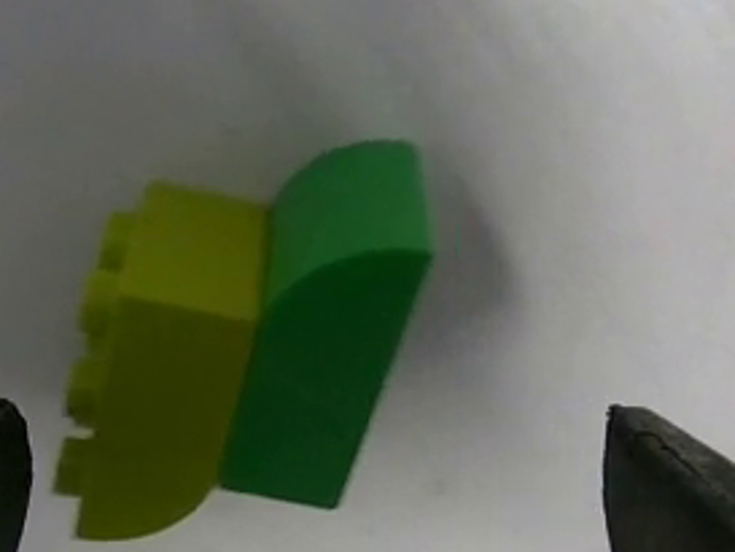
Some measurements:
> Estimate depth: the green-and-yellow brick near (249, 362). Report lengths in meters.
0.144 m, roughly.
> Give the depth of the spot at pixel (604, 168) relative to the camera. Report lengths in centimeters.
16.7 cm from the camera.
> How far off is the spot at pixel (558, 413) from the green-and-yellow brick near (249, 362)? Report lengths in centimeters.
It comes to 7.2 cm.
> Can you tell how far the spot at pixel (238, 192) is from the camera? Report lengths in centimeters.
It's roughly 16.6 cm from the lens.
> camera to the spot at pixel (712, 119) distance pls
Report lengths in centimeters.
That's 16.3 cm.
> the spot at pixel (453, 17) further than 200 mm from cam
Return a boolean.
False
